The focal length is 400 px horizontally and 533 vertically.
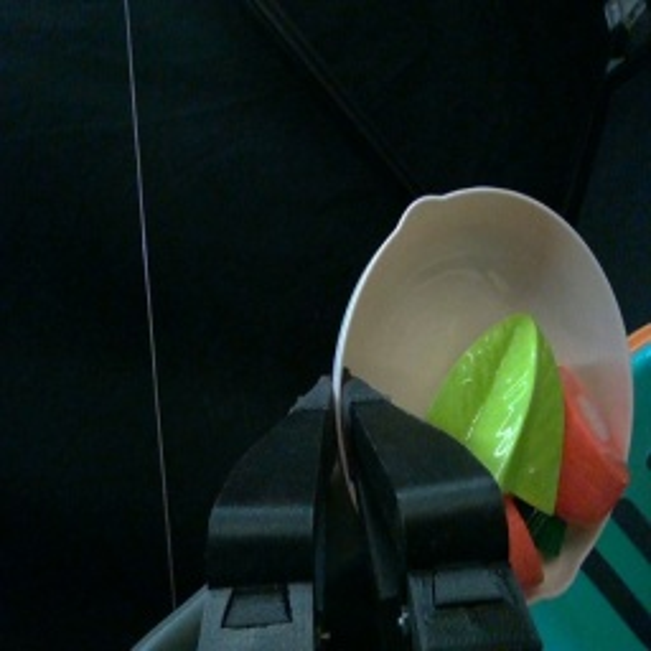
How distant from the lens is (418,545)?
0.070m

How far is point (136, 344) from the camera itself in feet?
1.628

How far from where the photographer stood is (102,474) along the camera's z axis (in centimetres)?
48.7

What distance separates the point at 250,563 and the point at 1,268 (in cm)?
53.7

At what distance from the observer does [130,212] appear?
1.620 feet

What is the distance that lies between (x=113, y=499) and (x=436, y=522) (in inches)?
20.44

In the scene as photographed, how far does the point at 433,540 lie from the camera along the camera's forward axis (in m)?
0.070

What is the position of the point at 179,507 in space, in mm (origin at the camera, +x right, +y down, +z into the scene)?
(-187, 170, 502)

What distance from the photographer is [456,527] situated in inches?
2.79

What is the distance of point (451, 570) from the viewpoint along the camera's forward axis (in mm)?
71

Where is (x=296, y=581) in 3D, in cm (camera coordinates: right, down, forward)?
(-0.5, 3.3, 7.0)

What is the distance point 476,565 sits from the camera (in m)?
0.071

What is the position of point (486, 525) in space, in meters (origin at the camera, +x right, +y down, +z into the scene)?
(0.029, 0.026, 0.071)

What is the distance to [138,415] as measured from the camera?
496 millimetres
